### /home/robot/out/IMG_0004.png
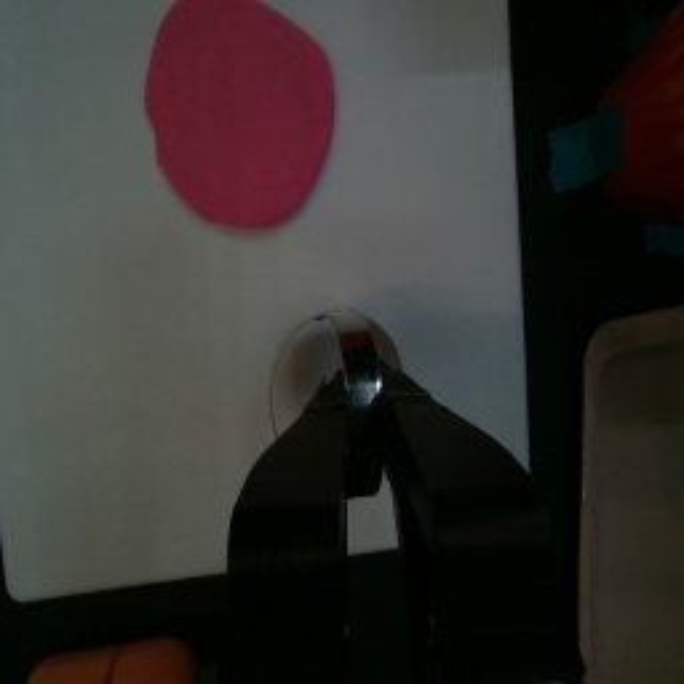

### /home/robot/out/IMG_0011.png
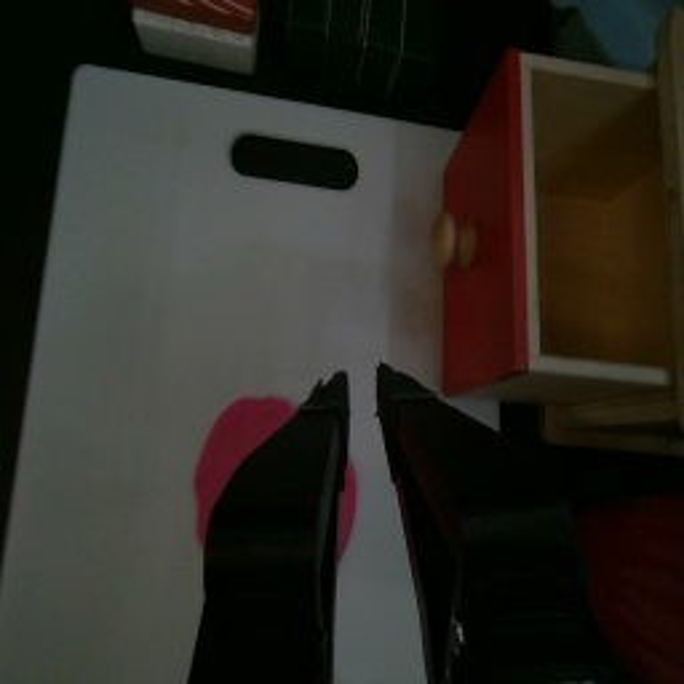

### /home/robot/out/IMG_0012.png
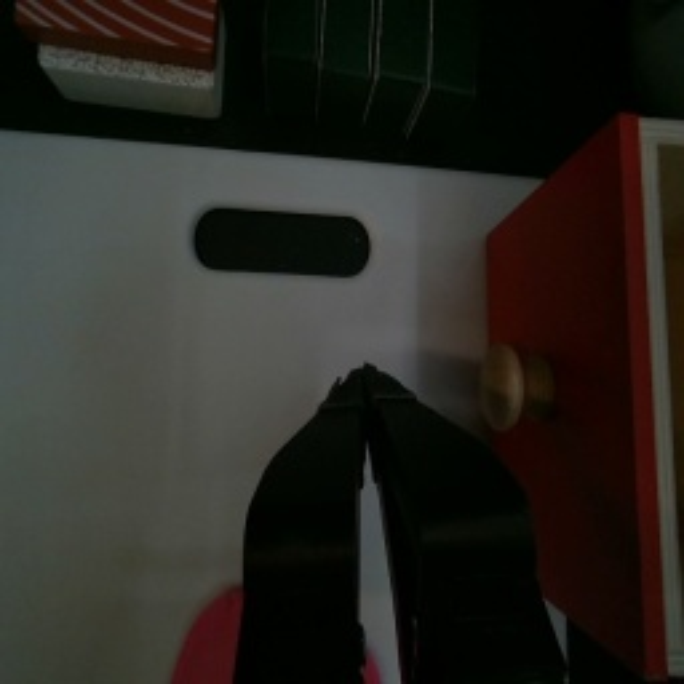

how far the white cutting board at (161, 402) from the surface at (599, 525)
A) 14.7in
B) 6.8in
B) 6.8in
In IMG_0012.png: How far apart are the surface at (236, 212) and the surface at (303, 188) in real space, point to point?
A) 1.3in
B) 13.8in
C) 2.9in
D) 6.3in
A) 1.3in
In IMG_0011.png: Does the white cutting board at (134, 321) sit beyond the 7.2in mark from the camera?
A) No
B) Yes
B) Yes
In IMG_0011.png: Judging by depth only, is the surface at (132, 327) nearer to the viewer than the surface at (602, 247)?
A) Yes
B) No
A) Yes
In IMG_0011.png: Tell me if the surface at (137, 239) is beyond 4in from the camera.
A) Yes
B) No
A) Yes
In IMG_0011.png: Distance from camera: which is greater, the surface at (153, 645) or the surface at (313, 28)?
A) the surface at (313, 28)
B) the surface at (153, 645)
A) the surface at (313, 28)
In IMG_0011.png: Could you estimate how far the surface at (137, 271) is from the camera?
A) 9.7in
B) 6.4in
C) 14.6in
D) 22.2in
A) 9.7in
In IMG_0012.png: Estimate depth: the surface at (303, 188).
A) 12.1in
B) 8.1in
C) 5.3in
B) 8.1in
